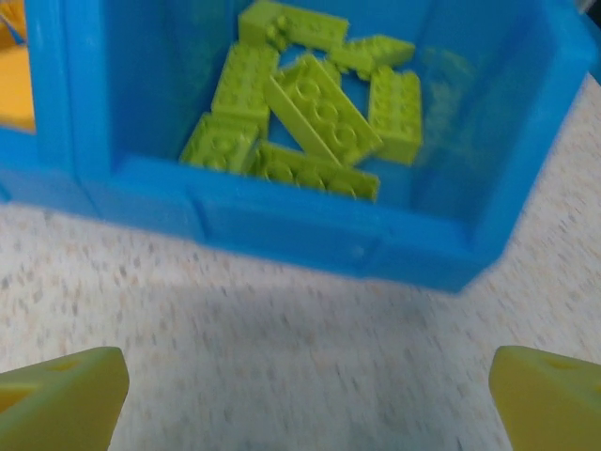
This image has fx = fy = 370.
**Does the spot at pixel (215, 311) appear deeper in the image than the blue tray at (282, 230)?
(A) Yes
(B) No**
(A)

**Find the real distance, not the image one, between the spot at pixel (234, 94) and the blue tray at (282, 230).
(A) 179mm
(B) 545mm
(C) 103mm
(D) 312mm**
(C)

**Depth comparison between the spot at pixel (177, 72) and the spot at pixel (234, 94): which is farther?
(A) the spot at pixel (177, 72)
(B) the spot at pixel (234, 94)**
(B)

